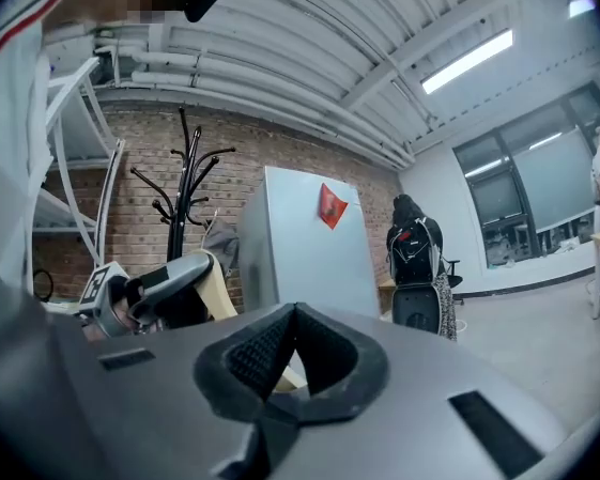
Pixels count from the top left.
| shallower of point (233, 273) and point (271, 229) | point (271, 229) |
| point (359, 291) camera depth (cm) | 66.1 |
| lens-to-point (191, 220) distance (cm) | 49.2 |
